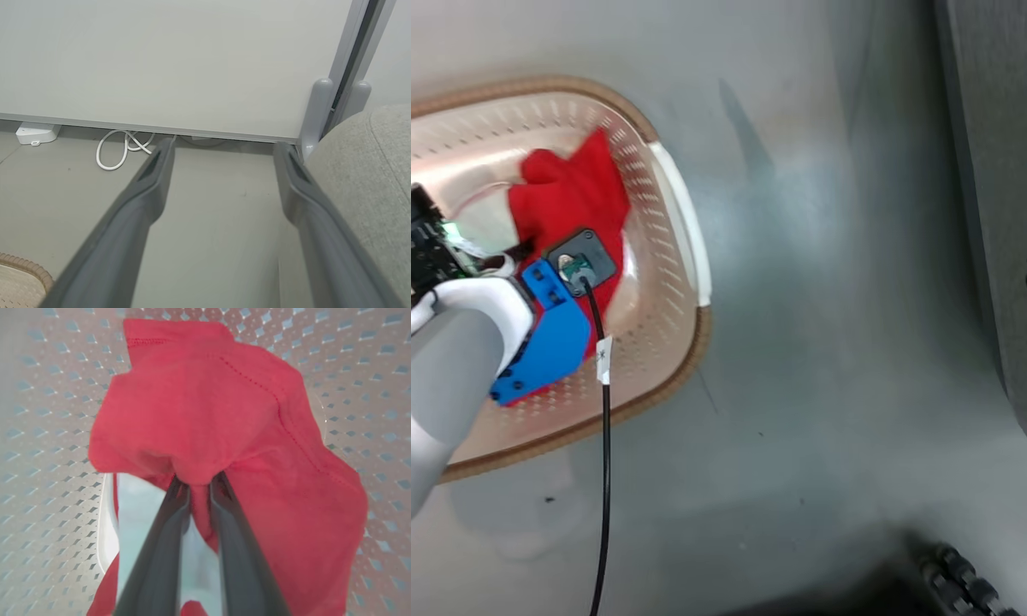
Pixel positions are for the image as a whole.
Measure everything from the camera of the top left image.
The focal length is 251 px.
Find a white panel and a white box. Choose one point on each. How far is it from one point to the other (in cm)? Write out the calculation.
White panel: at (131, 40), depth ~ 50.1 cm
White box: at (37, 132), depth ~ 66.3 cm
Offset across the image ~ 36.6 cm
Depth offset = 66.3 - 50.1 = 16.2 cm
Straight-line distance = sqrt(offset across the image**2 + depth offset**2) = sqrt(36.6**2 + 16.2**2) = 40.0 cm
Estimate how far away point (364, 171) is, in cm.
19.8
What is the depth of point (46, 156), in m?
0.64
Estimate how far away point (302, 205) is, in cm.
7.7
